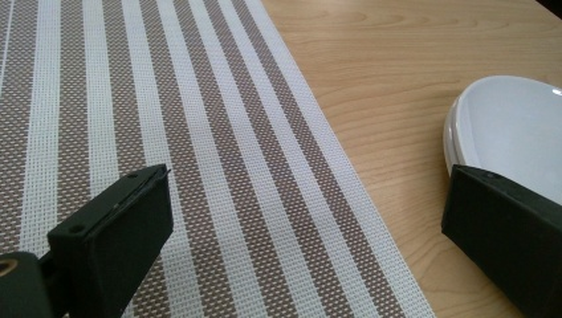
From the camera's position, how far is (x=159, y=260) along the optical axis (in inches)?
4.36

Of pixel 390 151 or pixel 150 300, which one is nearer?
pixel 150 300

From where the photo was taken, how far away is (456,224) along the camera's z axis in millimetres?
88

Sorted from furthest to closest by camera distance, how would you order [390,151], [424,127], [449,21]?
[449,21] > [424,127] > [390,151]

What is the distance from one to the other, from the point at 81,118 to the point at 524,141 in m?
0.28

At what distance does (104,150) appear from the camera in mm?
130

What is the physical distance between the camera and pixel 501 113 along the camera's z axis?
0.20m

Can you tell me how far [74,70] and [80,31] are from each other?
34 mm

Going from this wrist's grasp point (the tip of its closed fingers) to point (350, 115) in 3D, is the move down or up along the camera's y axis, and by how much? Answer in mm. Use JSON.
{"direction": "up", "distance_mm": 36}

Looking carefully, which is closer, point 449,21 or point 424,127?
point 424,127

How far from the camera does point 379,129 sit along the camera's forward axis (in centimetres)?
18.8

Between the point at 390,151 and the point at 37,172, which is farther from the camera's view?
the point at 390,151

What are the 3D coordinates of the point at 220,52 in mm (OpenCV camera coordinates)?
(-40, -70, 189)

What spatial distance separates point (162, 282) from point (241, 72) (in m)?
0.13

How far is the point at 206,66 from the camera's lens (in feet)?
0.58

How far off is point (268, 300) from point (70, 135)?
0.372ft

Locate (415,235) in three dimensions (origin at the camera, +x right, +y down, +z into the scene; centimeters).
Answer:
(7.0, 4.0, 14.9)

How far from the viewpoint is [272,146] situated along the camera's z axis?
0.16 metres

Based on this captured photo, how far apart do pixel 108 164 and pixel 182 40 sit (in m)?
0.10

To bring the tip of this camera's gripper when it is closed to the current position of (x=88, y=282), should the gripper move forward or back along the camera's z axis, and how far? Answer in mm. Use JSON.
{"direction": "back", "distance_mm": 57}

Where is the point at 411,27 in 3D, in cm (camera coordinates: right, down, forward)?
(13.1, -13.3, 28.8)

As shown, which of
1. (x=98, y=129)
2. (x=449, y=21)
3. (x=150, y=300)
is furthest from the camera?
(x=449, y=21)

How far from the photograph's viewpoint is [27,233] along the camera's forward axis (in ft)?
0.34

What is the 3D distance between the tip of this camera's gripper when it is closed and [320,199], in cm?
3.6

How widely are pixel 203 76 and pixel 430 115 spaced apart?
162mm

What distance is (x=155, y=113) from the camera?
0.487 feet

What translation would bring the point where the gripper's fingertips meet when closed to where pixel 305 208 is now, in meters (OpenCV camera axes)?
(0.002, 0.017, 0.027)
